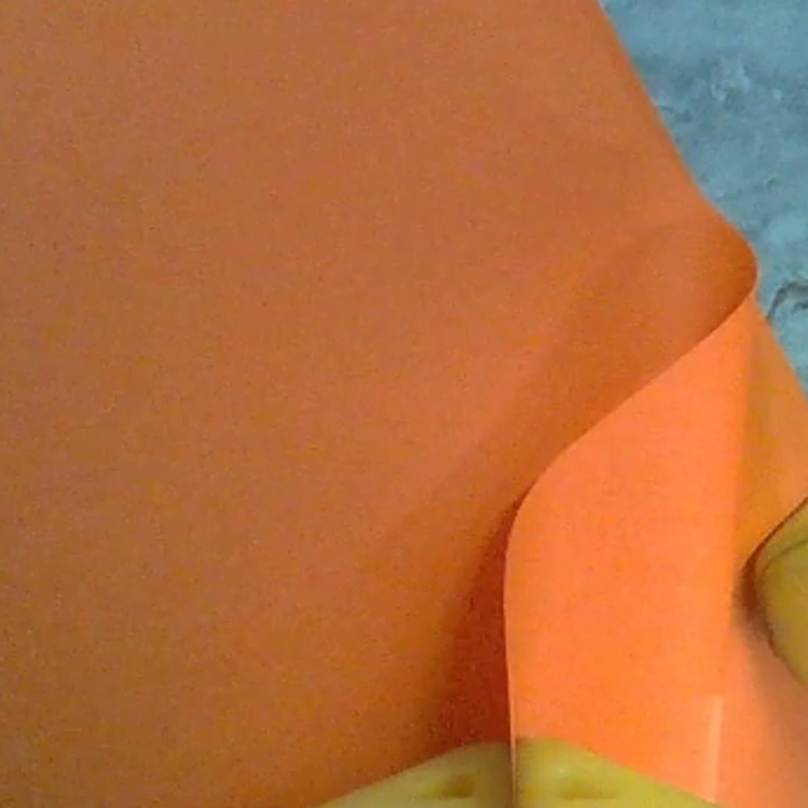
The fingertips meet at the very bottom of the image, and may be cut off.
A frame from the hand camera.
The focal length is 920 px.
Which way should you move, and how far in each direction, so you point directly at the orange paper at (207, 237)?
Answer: Left 26 mm, then up 54 mm
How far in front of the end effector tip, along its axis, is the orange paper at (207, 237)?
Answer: 8 mm
